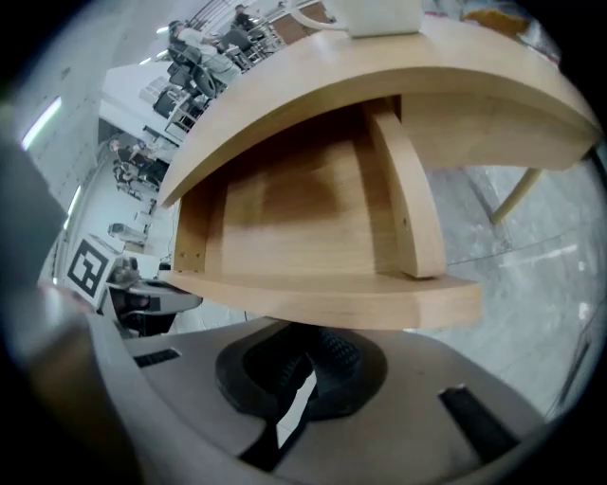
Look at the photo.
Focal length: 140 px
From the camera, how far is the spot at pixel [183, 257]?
229 mm
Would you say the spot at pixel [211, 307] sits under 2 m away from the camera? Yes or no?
Yes
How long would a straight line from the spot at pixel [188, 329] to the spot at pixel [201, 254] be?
1206 mm
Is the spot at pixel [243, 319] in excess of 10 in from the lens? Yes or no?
Yes
